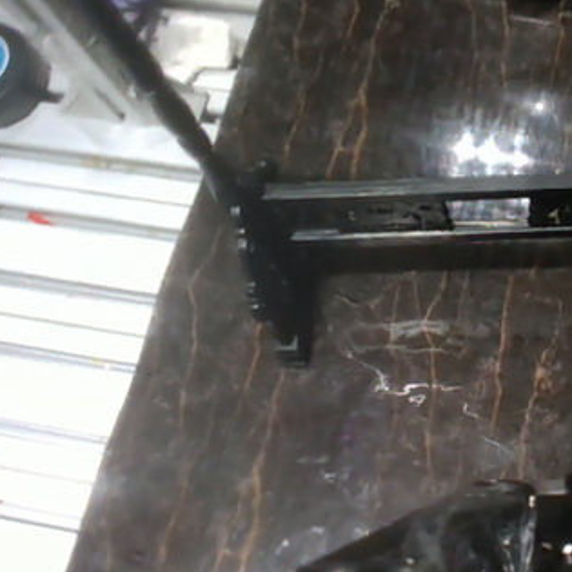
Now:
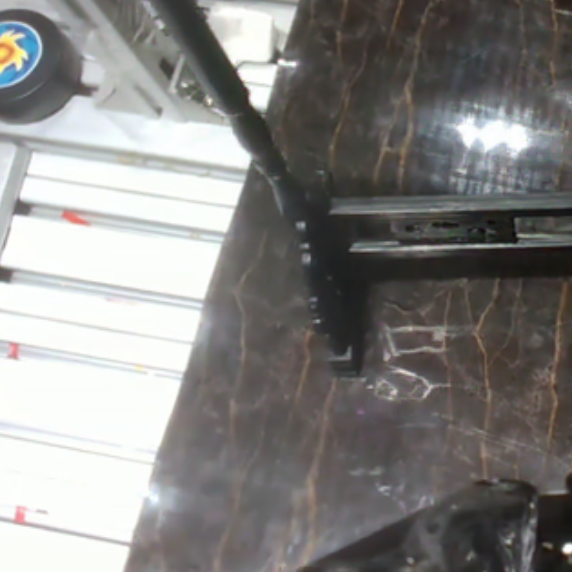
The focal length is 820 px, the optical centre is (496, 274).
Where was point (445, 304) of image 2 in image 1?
[394, 296]
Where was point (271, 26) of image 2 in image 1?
[229, 33]
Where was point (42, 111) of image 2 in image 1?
[9, 117]
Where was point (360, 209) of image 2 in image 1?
[293, 194]
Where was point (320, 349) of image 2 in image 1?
[268, 340]
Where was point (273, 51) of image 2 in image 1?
[232, 58]
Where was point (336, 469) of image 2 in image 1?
[283, 457]
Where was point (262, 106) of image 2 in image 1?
[219, 109]
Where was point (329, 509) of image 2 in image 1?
[274, 496]
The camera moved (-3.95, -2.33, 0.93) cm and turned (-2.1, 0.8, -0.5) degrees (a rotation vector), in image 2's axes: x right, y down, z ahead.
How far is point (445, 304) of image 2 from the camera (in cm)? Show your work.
Match in image 1: (394, 296)
Lens distortion: small
Without the rotation = (394, 296) rotated by (2.1, -0.8, 0.5) degrees = (382, 265)
Parallax in x = 382 - 445 = -63 px
Pixels from centre = 382 - 496 = -114 px
Depth = (focal length × move right - pixels from centre × move ahead) / parallax = (820 × (-3.95) - (-114) × 0.93) / (-63) = (-3239 - (-106.02)) / (-63) = -3132.98 / (-63) = 49.7 cm
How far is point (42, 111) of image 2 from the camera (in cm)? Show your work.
Match in image 1: (9, 117)
Lens distortion: small
Without the rotation = (9, 117) rotated by (2.1, -0.8, 0.5) degrees = (-9, 80)
Parallax in x = -9 - 42 = -51 px
Pixels from centre = -9 - 496 = -505 px
Depth = (focal length × move right - pixels from centre × move ahead) / parallax = (820 × (-3.95) - (-505) × 0.93) / (-51) = (-3239 - (-469.65)) / (-51) = -2769.35 / (-51) = 54.3 cm
